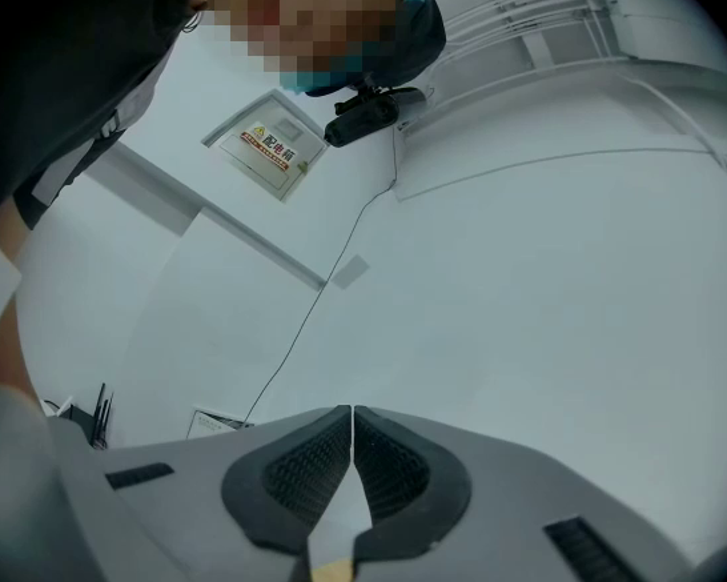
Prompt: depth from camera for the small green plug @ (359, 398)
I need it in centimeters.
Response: I don't see the small green plug anywhere in the frame.

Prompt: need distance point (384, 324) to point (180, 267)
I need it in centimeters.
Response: Between point (384, 324) and point (180, 267), the distance is 85.0 cm.

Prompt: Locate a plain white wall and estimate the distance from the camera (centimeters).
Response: (522, 296), 49.1 cm

